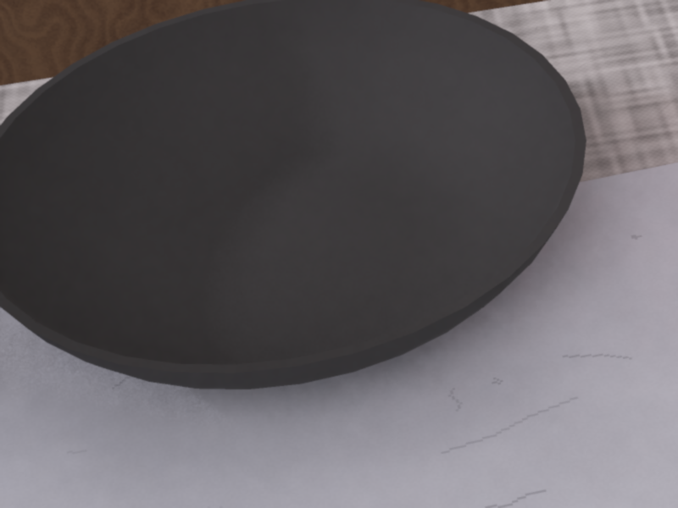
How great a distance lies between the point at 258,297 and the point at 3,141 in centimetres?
8.9

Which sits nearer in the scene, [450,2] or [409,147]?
[409,147]

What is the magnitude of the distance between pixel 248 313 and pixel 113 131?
8.6 centimetres

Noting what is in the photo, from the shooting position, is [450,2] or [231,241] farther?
[450,2]

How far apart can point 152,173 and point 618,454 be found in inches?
7.04

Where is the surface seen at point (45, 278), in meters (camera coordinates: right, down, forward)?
(-0.081, 0.007, 0.551)

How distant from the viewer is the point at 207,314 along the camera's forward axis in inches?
21.59

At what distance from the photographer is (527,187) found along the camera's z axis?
55.1 centimetres

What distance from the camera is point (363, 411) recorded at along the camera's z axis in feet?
1.69

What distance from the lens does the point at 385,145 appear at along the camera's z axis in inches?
23.45

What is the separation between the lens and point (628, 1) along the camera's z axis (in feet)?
2.14

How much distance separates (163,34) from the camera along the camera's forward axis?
0.61 m

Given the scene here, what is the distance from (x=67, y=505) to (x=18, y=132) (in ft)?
0.42

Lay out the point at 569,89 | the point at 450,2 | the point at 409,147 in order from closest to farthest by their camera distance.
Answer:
the point at 569,89 < the point at 409,147 < the point at 450,2

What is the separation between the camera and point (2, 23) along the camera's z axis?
980mm

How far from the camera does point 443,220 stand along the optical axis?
1.861 feet

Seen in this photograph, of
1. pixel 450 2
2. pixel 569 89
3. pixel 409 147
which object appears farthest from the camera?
pixel 450 2

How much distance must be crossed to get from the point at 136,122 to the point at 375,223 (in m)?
0.09

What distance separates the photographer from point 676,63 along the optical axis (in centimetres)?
62.1

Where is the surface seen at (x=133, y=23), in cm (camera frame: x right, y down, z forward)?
(-10.2, -11.5, 98.6)

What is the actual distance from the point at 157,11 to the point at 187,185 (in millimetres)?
402

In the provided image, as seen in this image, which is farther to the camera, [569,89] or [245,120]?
[245,120]

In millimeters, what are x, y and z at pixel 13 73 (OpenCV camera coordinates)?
(-163, -91, 998)
